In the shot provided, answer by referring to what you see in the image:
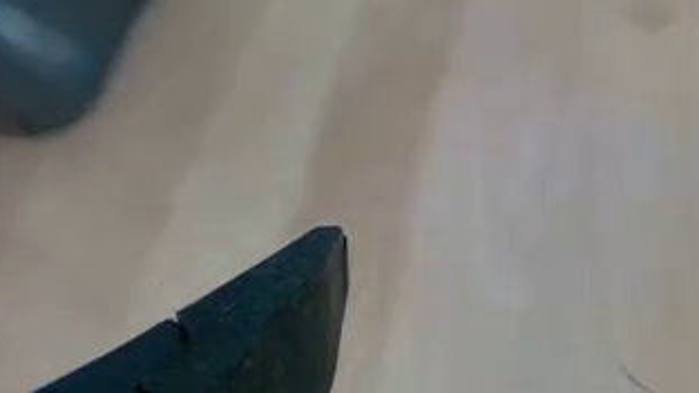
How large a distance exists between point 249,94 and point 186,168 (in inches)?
1.62

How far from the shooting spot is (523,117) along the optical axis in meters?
0.29

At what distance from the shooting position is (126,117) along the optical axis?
1.056ft

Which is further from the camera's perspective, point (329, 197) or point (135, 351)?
point (329, 197)

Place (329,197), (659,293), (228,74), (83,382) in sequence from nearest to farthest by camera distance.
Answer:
(83,382) → (659,293) → (329,197) → (228,74)

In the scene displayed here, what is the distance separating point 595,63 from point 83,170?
216mm

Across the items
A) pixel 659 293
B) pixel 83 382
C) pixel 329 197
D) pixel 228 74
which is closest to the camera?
pixel 83 382

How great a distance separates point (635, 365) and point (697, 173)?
8.0 centimetres

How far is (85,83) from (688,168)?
0.815 feet

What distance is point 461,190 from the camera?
0.28 metres

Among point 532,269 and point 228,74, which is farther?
point 228,74

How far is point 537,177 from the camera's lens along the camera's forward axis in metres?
0.27

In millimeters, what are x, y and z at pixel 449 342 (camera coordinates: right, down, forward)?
(35, 49, 249)

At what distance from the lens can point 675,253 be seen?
0.25 metres

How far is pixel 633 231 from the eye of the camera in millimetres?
255

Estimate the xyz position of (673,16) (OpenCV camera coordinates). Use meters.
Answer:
(0.143, -0.079, 0.299)

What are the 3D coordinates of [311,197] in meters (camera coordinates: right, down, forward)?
(-0.014, 0.000, 0.286)

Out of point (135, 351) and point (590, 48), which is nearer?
point (135, 351)

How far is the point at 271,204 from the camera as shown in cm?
28.8

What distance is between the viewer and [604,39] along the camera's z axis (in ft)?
0.98

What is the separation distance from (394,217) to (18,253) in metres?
0.14

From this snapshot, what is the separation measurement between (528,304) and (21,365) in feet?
0.58

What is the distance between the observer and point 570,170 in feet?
0.89
